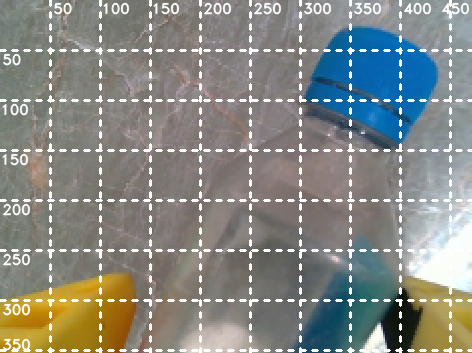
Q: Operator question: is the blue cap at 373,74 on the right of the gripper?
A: yes
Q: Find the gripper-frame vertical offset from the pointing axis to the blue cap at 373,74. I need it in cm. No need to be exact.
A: up by 6 centimeters
